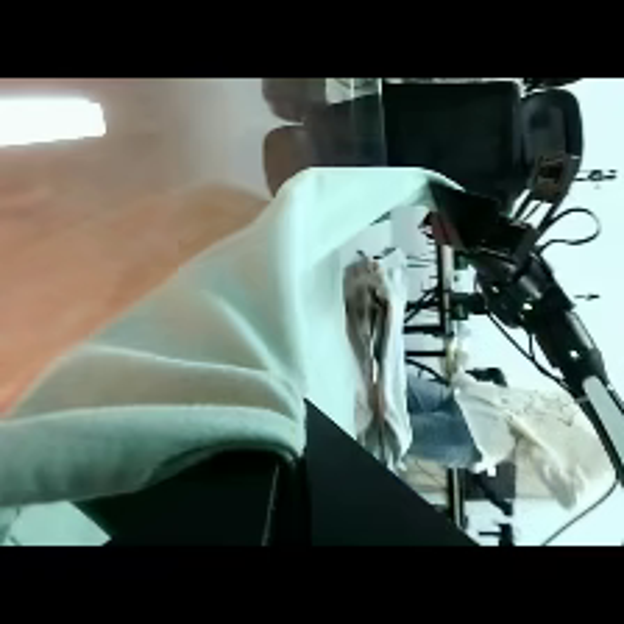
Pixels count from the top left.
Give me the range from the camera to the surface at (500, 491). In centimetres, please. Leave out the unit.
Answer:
351
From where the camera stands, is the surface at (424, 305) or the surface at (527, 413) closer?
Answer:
surface at (527, 413)
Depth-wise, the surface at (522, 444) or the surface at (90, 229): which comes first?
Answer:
surface at (90, 229)
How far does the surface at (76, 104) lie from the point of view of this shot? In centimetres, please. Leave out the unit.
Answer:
27
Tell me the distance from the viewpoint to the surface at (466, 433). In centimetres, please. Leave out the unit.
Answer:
234
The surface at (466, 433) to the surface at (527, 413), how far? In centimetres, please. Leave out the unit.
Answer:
23
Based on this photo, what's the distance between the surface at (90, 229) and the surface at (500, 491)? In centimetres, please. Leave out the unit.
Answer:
356
